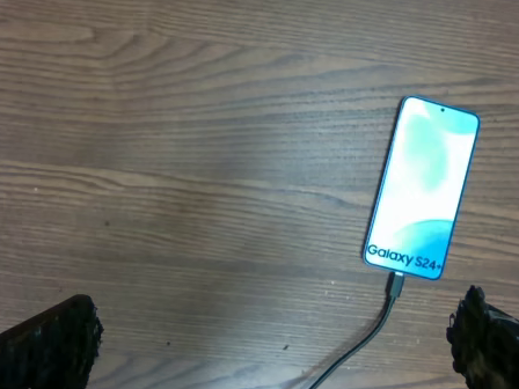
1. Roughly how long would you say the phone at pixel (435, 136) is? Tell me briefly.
Around 15.6 centimetres long.
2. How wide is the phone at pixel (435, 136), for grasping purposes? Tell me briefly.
7.5 centimetres, roughly.
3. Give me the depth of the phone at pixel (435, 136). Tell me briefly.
Around 34.0 centimetres.
